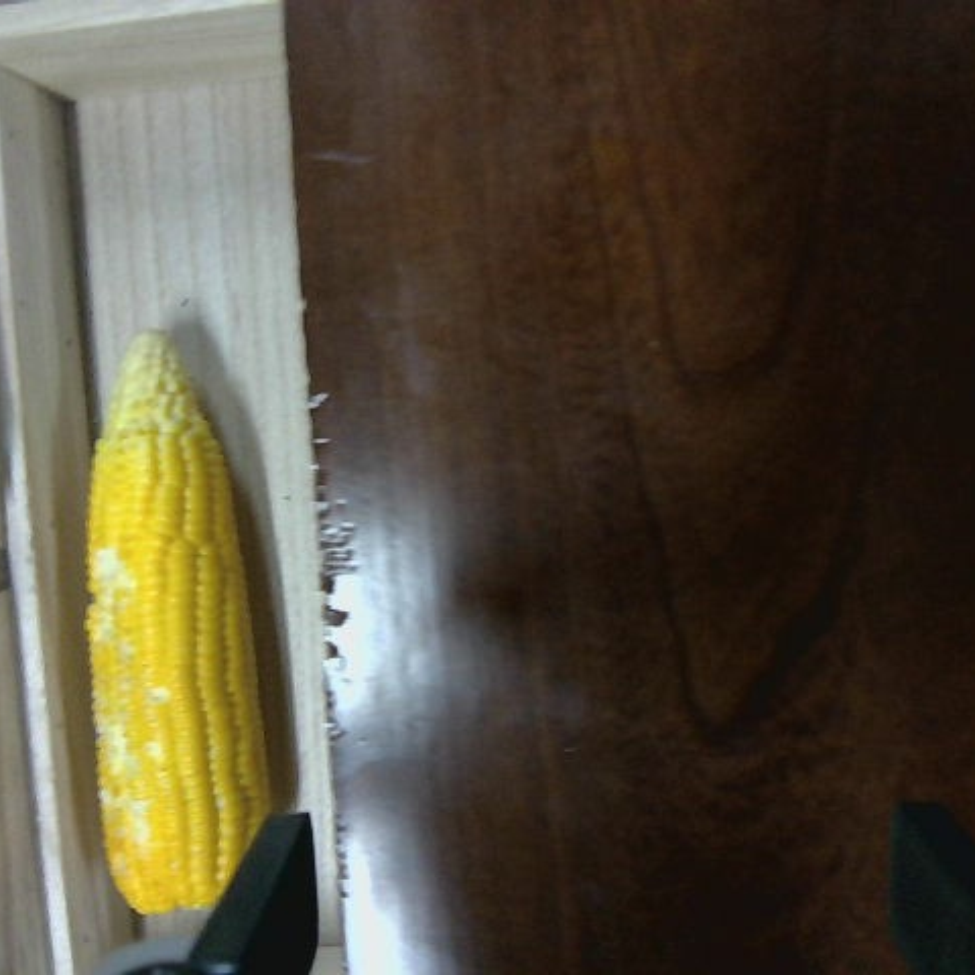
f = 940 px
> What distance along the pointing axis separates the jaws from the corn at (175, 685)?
About 0.125 m.
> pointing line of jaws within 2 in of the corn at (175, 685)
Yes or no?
no
